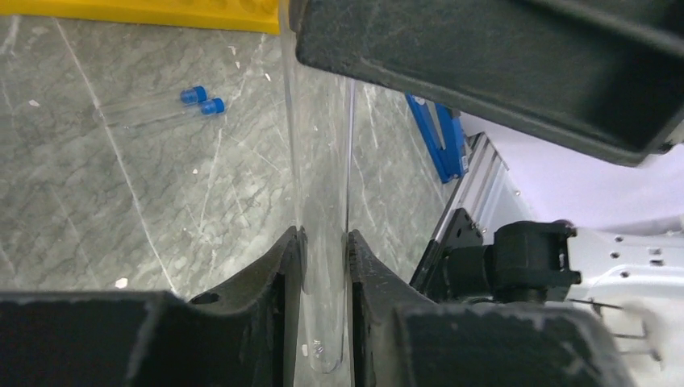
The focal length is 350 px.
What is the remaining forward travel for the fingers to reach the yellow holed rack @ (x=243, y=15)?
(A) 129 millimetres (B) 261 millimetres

(B)

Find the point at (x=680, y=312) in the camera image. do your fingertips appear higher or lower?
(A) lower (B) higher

(B)

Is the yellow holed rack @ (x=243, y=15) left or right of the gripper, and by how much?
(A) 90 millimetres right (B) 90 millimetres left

(B)

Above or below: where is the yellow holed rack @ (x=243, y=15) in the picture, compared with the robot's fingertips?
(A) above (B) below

(A)

